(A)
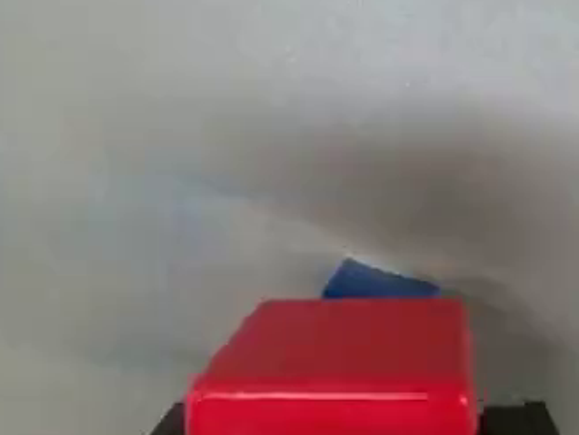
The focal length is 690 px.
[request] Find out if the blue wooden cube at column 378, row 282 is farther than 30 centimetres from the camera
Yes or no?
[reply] no
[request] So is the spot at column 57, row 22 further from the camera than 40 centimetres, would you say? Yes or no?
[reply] no
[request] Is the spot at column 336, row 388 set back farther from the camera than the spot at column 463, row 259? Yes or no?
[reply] no
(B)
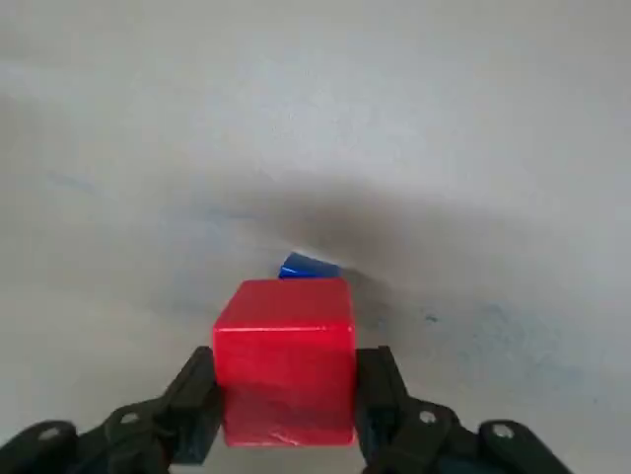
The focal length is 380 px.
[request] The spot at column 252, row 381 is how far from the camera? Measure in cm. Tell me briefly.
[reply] About 11.8 centimetres from the camera.
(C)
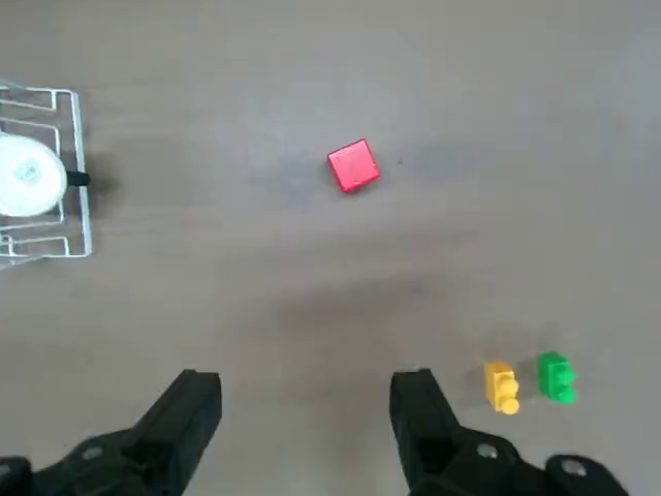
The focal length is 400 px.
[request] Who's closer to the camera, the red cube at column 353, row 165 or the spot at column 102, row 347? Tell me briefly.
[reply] Looks like the red cube at column 353, row 165.
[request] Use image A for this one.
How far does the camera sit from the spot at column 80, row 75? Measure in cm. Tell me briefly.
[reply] Approximately 22.7 centimetres.
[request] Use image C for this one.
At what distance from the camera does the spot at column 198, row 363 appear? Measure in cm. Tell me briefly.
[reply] Its depth is about 61.2 centimetres.
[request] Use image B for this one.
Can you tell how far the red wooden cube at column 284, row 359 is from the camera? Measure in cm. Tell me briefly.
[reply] Somewhere near 11.7 centimetres.
